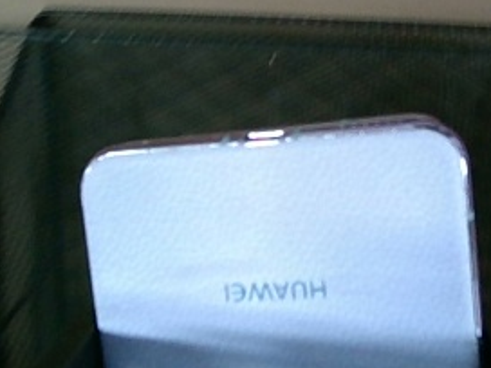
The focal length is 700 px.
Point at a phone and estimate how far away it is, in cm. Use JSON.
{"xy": [286, 269], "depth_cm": 12.8}
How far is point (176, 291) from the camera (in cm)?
13.1
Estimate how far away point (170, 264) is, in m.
0.130
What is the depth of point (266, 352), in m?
0.130
